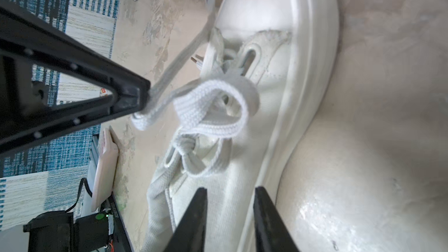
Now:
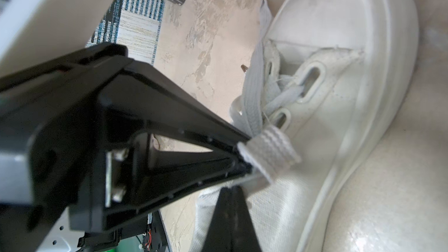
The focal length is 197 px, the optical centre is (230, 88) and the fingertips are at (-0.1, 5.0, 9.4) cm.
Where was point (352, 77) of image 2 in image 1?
[282, 56]
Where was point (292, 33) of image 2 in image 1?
[233, 19]
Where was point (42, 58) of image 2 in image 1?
out of view
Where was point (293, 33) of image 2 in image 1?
[234, 19]
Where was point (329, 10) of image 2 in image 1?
out of view
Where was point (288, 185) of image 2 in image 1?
[231, 164]
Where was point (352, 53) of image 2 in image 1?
[282, 34]
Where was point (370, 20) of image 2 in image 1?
[294, 4]
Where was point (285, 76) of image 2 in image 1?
[228, 61]
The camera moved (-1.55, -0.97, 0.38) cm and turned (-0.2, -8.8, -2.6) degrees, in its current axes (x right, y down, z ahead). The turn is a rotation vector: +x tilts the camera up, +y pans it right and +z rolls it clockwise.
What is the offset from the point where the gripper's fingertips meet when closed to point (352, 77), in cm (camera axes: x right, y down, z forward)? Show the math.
Match in image 1: (282, 56)
Lens distortion: small
Without the rotation = (282, 56) rotated by (0.2, 8.8, 2.6) degrees = (318, 57)
Disparity in x = 318 - 352 = -34 px
Pixels from centre = 318 - 230 = 88 px
Depth = (focal length · move right - pixels from centre · move ahead) / disparity = (197 · (-1.55) - 88 · 0.38) / (-34) = (-305.35 - 33.44) / (-34) = -338.79 / (-34) = 10.0 cm
Right of the camera = (x - centre x) · depth / focal length = (352 - 230) · 10.0 / 197 = 6.2 cm
Down from the camera = (y - centre y) · depth / focal length = (77 - 88) · 10.0 / 197 = -0.6 cm
Offset = (right, down, depth) - fingertips = (6.2, -0.6, 10.0) - (-0.1, 5.0, 9.4) = (6.3, -5.6, 0.6) cm
Would the fingertips close on that exact spot? no
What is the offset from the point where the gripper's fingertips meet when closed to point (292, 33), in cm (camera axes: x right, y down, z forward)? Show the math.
Match in image 1: (233, 19)
Lens distortion: small
Without the rotation = (233, 19) rotated by (0.2, 8.8, 2.6) degrees = (267, 18)
Disparity in x = 267 - 292 = -25 px
Pixels from centre = 267 - 230 = 37 px
Depth = (focal length · move right - pixels from centre · move ahead) / disparity = (197 · (-1.55) - 37 · 0.38) / (-25) = (-305.35 - 14.06) / (-25) = -319.41 / (-25) = 12.8 cm
Right of the camera ≈ 4.0 cm
Down from the camera ≈ -3.3 cm
Offset = (right, down, depth) - fingertips = (4.0, -3.3, 12.8) - (-0.1, 5.0, 9.4) = (4.1, -8.3, 3.4) cm
Would the fingertips close on that exact spot? no
